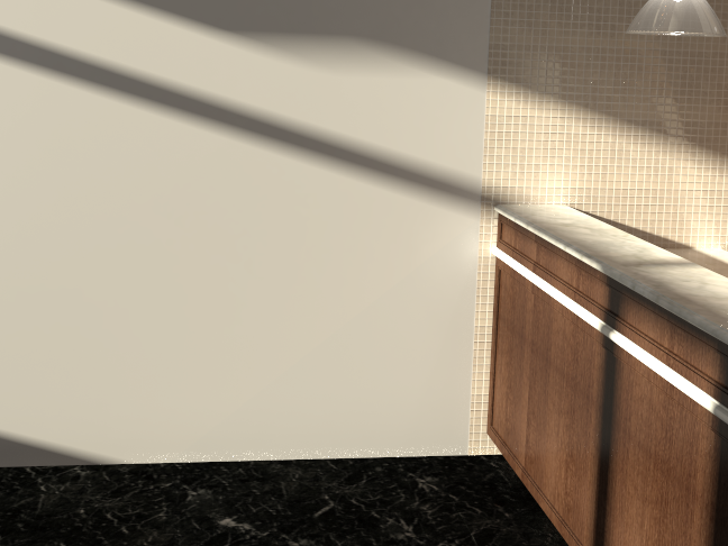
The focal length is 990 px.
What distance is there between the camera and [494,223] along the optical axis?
4.20 meters

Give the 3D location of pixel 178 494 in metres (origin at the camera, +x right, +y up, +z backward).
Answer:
(-0.71, -0.84, -3.93)

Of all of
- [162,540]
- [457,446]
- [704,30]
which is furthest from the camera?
[457,446]

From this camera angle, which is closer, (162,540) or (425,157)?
(162,540)

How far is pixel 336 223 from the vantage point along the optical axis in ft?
13.4

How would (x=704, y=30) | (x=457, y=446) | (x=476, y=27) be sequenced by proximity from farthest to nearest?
(x=457, y=446) > (x=476, y=27) > (x=704, y=30)

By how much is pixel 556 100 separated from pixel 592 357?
1314 mm

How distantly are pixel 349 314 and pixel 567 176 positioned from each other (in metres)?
1.09

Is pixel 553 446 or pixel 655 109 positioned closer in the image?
pixel 553 446

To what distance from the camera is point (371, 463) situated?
4.29m

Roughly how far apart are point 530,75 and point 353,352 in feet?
4.50

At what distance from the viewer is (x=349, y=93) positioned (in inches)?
156

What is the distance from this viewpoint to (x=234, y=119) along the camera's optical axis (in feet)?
12.9

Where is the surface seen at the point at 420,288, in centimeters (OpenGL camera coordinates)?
(24, -6, -421)

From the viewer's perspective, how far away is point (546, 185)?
420cm

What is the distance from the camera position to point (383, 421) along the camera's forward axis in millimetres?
4318

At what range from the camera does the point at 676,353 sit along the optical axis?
270 cm

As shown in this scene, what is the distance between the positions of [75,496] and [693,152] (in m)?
2.88

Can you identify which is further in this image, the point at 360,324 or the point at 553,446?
the point at 360,324

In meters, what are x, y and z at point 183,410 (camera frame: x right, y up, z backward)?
(-0.74, -0.56, -4.16)

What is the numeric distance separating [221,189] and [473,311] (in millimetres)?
1186

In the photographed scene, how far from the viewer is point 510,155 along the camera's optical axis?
163 inches

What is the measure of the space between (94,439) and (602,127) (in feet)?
8.09
